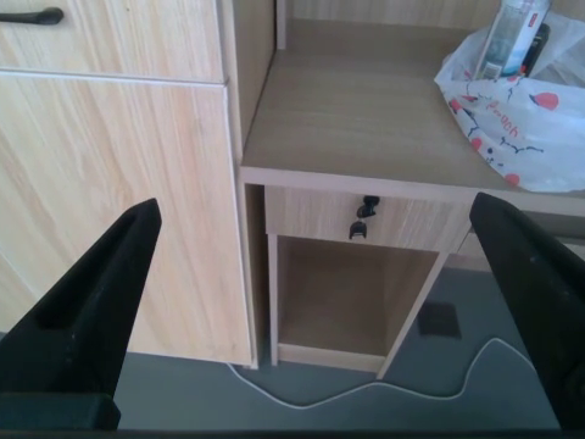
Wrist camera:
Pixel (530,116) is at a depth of 470 millimeters.
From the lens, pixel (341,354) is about 962 millimeters away.
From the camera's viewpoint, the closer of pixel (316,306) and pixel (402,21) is pixel (402,21).
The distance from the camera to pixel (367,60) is 691 millimeters.
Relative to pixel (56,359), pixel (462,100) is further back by 488 millimeters.
